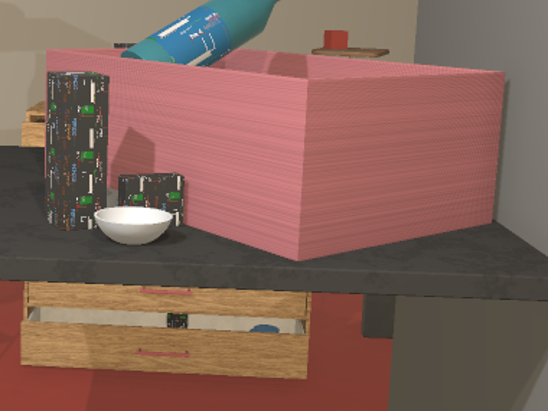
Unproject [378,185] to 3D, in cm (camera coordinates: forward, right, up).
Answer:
(124.3, 13.3, 2.6)

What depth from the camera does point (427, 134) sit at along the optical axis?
50.96 inches

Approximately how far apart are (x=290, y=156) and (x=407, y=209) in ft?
0.724

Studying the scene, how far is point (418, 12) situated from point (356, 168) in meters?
0.807

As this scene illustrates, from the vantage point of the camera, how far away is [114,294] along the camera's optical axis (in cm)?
281.0

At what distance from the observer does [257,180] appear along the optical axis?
119.8 cm

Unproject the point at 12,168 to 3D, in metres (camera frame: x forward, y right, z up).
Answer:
(1.653, -0.467, 0.066)

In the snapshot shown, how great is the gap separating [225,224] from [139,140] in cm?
21.5

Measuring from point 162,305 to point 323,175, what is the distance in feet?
5.702

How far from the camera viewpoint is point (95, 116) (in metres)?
1.225

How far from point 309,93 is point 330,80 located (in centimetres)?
3.8

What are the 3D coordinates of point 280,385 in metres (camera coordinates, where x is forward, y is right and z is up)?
(2.751, 0.016, -0.512)

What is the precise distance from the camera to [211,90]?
4.077ft

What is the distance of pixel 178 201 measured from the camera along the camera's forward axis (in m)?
1.290

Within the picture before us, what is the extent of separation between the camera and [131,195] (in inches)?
49.43

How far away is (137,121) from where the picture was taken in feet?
4.490

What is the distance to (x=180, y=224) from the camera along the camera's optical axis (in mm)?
1300
